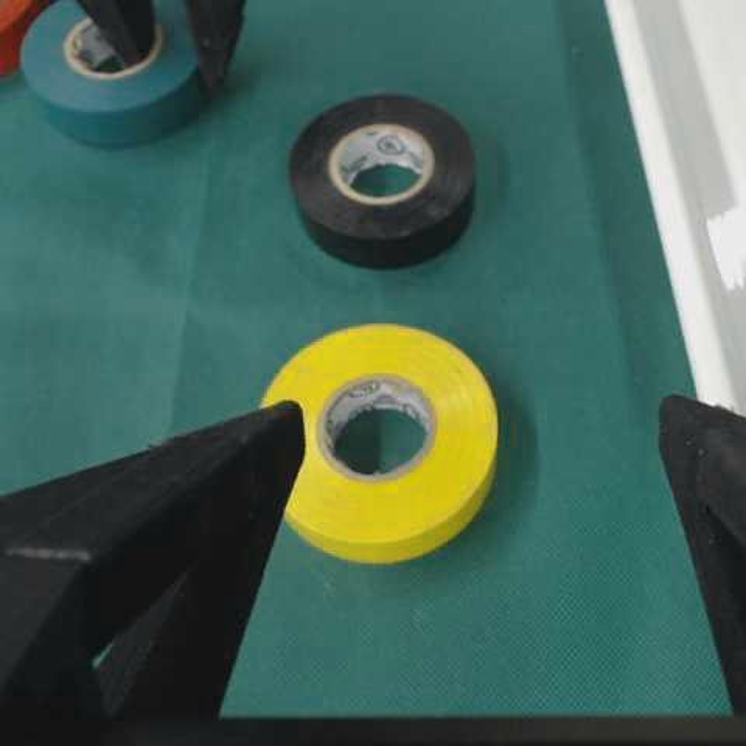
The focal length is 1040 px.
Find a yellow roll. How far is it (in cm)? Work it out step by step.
Pixel: (421, 498)
Edge pixels: (364, 326), (410, 561)
Apparent span = √((410 − 364)² + (561 − 326)²) = 239 px
Actual span ≈ 7.8 cm
Depth = focal length × actual span / apparent span = 1040 × 7.8 / 239 = 33.9 cm
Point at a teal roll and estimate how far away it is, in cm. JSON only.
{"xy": [117, 101], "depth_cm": 40.5}
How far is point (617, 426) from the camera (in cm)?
34.5
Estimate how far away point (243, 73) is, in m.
0.436
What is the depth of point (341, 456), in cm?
34.2
